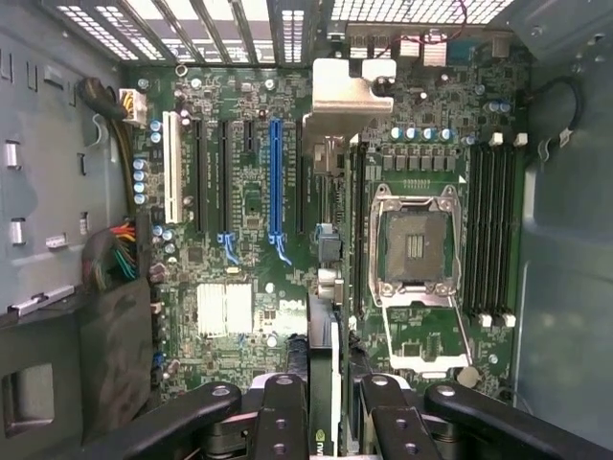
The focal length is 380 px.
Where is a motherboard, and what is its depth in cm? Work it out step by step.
Pixel: (241, 203)
Edges: (153, 224), (519, 218)
Size in pixels = √((519 − 153)² + (224 − 218)²) = 366 px
Physical size ≈ 30.3 cm
Distance = focal length × physical size / size in pixels = 380 × 30.3 / 366 = 31.5 cm
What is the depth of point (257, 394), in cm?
10.6
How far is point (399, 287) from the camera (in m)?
0.314
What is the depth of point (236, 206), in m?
0.308
